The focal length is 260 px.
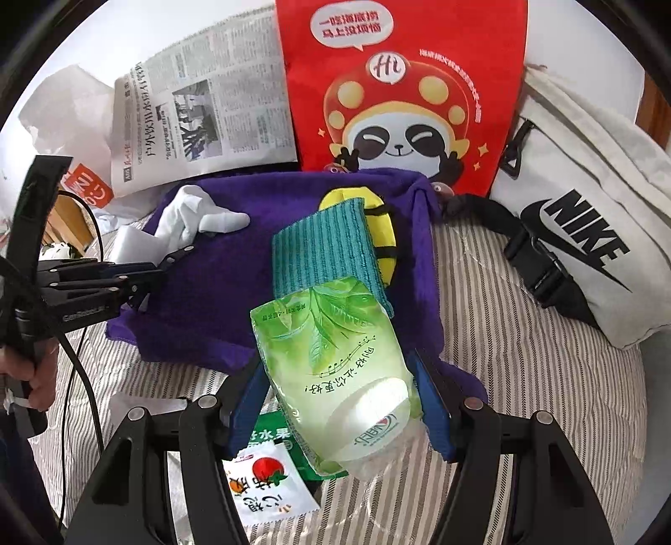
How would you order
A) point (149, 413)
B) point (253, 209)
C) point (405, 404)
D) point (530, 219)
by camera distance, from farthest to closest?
1. point (253, 209)
2. point (530, 219)
3. point (405, 404)
4. point (149, 413)

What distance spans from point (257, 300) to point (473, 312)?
191 millimetres

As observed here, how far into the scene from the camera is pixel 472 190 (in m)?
0.255

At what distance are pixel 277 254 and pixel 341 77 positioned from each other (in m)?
0.183

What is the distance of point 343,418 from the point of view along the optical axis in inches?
3.49

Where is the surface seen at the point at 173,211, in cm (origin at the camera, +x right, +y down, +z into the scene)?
(-18.2, -8.0, 23.1)

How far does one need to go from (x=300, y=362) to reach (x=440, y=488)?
141 millimetres

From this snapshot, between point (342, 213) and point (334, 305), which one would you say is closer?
point (334, 305)

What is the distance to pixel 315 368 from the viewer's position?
0.330 feet

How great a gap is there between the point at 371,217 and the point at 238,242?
14.4 centimetres

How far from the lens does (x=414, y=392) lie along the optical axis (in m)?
0.094

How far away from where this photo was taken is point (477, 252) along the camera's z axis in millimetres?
242

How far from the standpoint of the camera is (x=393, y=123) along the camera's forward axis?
215 millimetres

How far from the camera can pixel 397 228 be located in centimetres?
25.0

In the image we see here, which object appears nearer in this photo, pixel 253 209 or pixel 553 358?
pixel 553 358

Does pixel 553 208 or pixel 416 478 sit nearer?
pixel 416 478

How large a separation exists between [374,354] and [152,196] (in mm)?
418

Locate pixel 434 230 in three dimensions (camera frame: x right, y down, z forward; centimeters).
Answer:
(10.1, -5.9, 26.1)

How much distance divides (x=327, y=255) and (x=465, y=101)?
0.647 ft

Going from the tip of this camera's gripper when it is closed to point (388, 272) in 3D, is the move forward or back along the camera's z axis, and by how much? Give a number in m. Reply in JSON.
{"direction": "forward", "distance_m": 0.066}

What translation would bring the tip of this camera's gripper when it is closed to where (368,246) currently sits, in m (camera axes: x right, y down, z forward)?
(0.018, -0.064, 0.051)

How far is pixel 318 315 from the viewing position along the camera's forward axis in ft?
0.374

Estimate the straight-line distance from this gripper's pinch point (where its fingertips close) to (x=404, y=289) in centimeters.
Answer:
10.2

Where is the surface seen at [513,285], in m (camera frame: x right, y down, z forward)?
(0.172, 0.000, 0.217)

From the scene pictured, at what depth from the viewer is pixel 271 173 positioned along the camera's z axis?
27.8cm

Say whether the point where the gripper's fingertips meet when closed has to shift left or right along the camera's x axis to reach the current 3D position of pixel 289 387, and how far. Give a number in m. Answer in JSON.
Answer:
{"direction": "left", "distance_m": 0.022}

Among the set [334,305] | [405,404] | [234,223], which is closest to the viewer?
[405,404]
